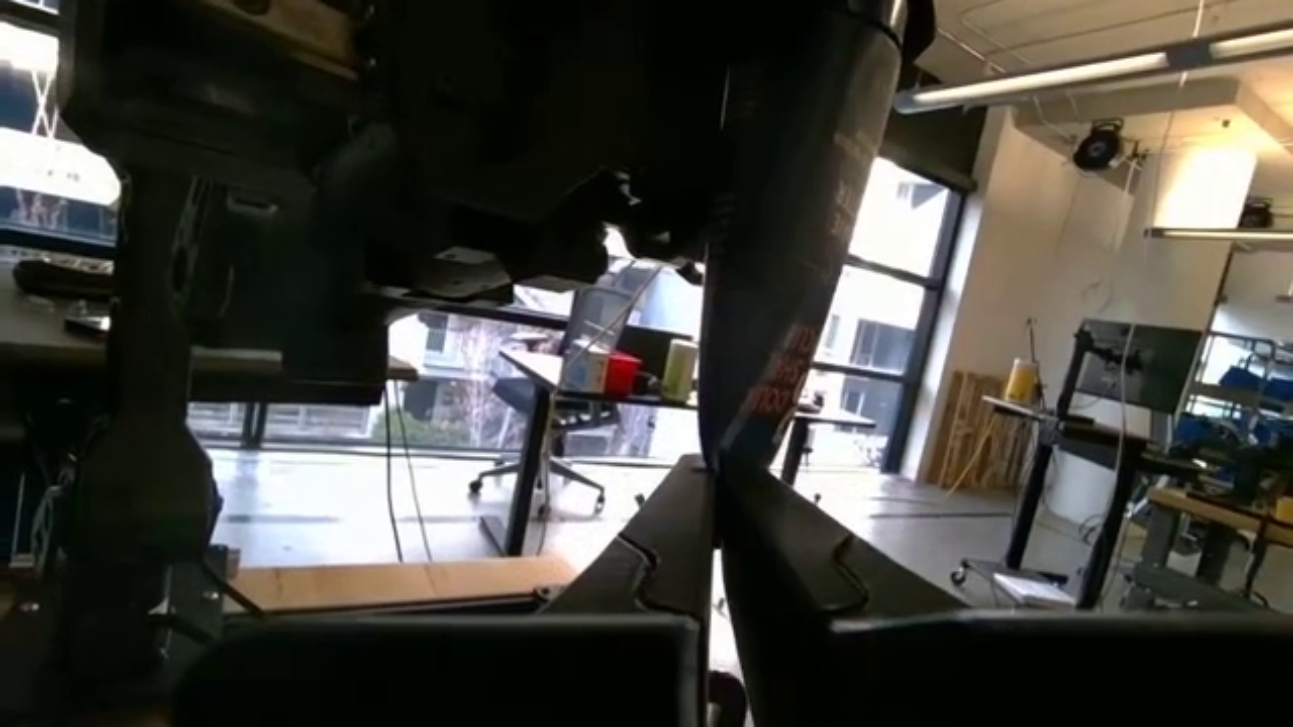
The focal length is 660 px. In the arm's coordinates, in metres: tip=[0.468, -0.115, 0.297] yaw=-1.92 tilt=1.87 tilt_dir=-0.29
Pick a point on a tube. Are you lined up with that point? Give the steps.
Tube: at (784, 303)
Spot straight below the gripper: (723, 472)
Gap right in the image ~ 0.003 m
Gap up in the image ~ -0.005 m, ignoring height (the point only appears above the landing spot because of the viewpoint)
Image right, in the arm's axes = (cos(yaw), sin(yaw)) = (cos(-1.92), sin(-1.92)) = (-0.342, -0.940)
Image up, in the arm's axes = (-sin(yaw), cos(yaw)) = (0.940, -0.342)
Move = gap right * image right + gap up * image up = 0.003 * (-0.342, -0.940) + (-0.005) * (0.940, -0.342) = (-0.006, -0.001) m
Goal = tip + move = (0.468, -0.115) + (-0.006, -0.001) = (0.462, -0.116) m
Distance to move = sqrt((-0.006)**2 + (-0.001)**2) = 0.006 m
Lined up (within 0.02 m)? 0.006 < 0.02, so yes
